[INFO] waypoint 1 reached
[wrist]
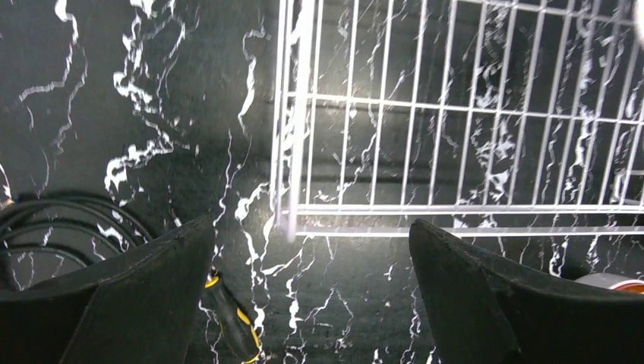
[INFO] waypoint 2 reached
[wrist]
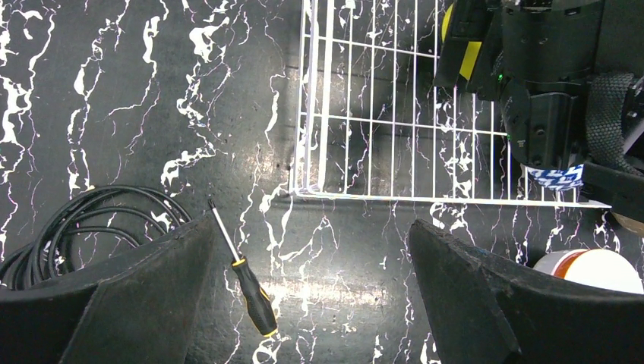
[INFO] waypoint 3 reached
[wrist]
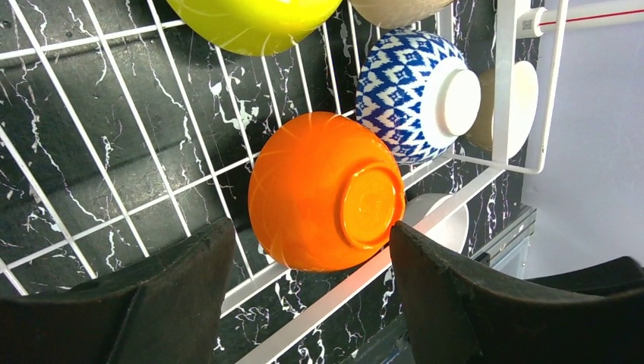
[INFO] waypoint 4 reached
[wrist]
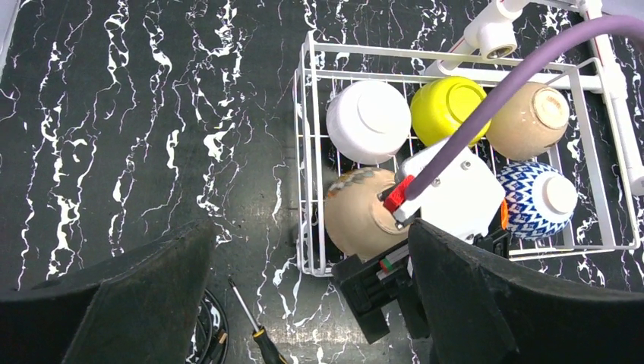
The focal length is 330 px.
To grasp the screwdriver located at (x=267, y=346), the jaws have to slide left.
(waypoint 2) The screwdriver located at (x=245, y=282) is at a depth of 35 cm.
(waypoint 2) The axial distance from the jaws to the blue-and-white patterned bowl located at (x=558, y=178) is 17 cm.
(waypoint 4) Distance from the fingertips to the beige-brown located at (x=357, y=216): 21 cm.
